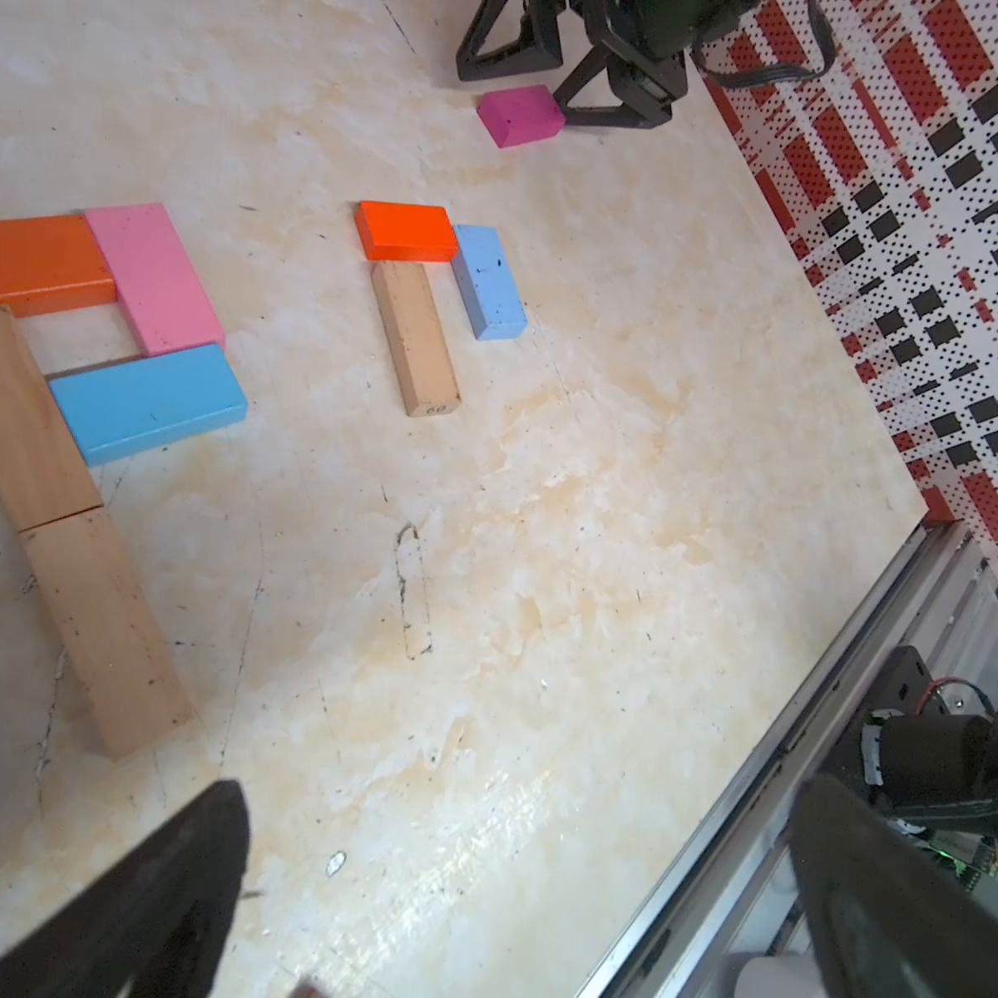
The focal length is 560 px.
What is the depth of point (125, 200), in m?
0.240
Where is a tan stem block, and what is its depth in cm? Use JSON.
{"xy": [420, 338], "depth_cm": 28.1}
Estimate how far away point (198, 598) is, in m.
0.211
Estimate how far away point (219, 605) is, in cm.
21.4
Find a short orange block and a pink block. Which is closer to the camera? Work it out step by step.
Short orange block: pixel (406, 229), depth ≈ 29.8 cm
Pink block: pixel (156, 276), depth ≈ 22.3 cm
Compare the depths: 22.3 < 29.8
Closer to the camera: pink block
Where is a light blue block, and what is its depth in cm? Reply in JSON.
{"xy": [147, 402], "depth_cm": 20.9}
